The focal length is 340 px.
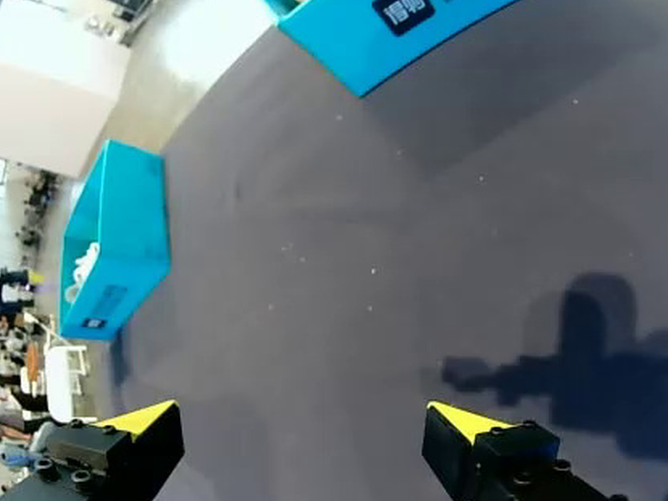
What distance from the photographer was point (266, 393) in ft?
1.192

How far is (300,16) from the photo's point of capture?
0.262 metres

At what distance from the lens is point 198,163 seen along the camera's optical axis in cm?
56.3

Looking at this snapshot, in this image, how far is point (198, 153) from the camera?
1.871 feet

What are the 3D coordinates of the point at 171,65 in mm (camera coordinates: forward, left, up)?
(3244, 1838, 2252)

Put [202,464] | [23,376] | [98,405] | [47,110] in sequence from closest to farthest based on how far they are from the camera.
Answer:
[202,464]
[98,405]
[23,376]
[47,110]

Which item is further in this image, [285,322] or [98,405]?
[98,405]

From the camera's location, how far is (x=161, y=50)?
3.691 meters

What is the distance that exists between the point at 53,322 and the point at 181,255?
17.307ft

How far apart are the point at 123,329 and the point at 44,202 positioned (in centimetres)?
809.2

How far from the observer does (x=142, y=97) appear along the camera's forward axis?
354.0 cm

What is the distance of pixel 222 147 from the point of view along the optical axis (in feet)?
1.718

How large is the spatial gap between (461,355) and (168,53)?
4.722 metres

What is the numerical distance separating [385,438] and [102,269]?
0.495 metres

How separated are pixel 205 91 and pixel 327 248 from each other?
267.5cm

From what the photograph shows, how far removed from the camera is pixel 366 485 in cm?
26.8

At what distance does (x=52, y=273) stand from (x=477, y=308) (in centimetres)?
649.7

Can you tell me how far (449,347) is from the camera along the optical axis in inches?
10.34

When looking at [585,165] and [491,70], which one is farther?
[491,70]

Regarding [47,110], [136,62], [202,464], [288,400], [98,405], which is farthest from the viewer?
[136,62]

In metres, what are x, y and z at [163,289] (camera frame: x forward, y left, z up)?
(0.548, 0.304, -0.065)

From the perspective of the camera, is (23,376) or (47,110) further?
(47,110)

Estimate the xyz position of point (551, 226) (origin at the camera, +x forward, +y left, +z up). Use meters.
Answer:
(0.234, -0.176, 0.024)
